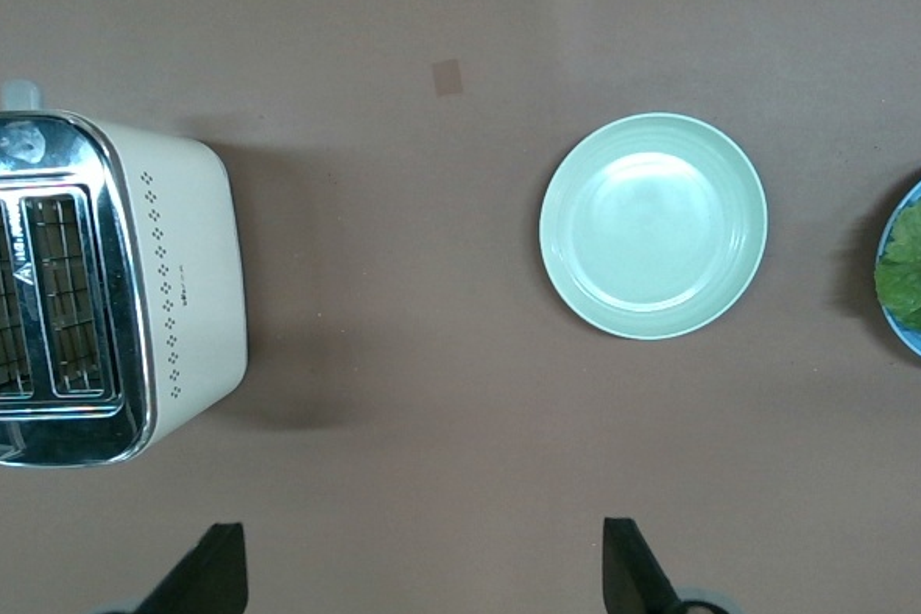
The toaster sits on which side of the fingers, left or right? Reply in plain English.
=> Measured against the claw, the toaster lies left.
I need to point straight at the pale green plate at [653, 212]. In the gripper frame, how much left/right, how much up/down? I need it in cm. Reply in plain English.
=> The sideways and vertical offset from the gripper's axis to the pale green plate at [653, 212] is 17.9cm to the right and 11.2cm up.
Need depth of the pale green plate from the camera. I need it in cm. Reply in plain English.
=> From the lens, the pale green plate is about 54.6cm away.
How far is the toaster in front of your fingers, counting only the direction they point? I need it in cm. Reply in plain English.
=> The forward offset of the toaster from the gripper's fingertips along the gripper's pointing direction is 24.9cm.
